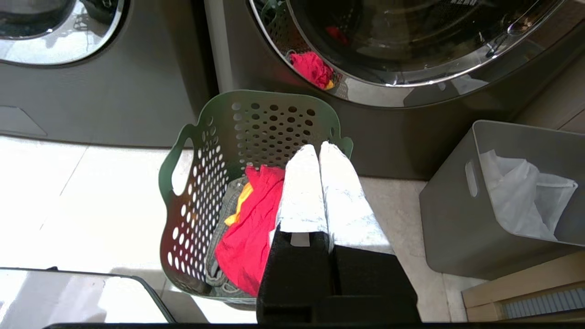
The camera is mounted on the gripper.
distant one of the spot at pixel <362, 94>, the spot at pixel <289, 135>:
The spot at pixel <289, 135>
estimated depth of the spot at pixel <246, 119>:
66 centimeters
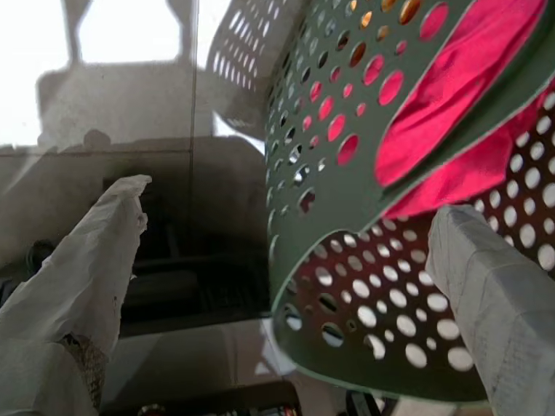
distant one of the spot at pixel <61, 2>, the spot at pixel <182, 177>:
The spot at pixel <182, 177>
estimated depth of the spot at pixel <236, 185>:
64 centimeters
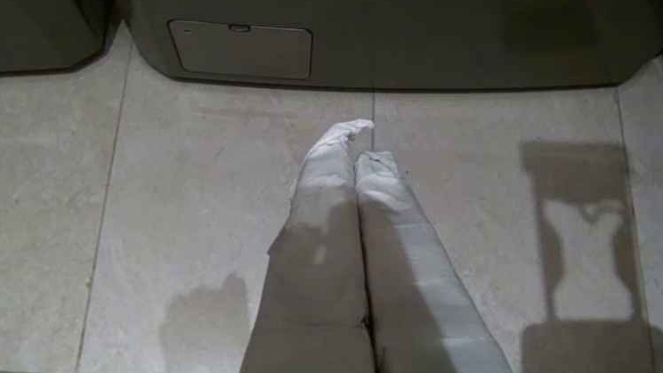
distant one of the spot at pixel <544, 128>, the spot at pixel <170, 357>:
The spot at pixel <544, 128>
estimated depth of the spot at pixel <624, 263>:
75 centimeters
